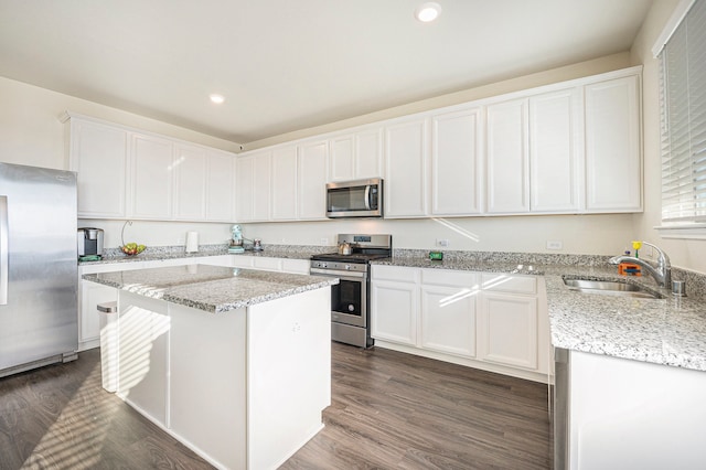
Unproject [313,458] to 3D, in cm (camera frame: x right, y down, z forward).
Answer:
(-21, 120, 165)

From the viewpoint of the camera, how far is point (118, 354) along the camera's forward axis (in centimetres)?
215

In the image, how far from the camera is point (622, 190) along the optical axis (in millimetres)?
2412

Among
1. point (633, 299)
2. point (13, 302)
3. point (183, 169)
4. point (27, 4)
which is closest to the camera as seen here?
point (633, 299)

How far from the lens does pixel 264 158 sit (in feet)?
15.1

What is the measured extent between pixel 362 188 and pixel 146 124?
119 inches

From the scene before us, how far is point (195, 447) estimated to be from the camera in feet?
5.47

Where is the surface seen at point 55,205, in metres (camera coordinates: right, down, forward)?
(-2.74, -0.27, 2.84)

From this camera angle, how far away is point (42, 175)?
9.09 feet

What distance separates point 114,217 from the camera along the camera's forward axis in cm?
353

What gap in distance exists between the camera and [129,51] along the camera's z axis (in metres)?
2.57

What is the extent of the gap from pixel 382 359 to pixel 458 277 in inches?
42.3

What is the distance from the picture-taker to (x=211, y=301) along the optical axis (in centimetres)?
130

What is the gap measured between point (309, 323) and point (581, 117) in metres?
2.72

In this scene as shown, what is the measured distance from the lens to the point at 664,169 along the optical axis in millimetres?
1864

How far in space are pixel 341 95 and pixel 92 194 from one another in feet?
9.66

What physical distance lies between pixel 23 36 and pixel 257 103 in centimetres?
189

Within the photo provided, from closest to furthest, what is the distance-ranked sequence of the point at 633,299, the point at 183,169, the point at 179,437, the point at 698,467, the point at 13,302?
1. the point at 698,467
2. the point at 633,299
3. the point at 179,437
4. the point at 13,302
5. the point at 183,169

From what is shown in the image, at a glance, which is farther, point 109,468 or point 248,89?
point 248,89

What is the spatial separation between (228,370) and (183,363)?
38 cm

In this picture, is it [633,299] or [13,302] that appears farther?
[13,302]

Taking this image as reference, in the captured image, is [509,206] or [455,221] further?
[455,221]

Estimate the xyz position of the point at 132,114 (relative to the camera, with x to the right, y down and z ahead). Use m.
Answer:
(-2.81, -1.54, 3.92)
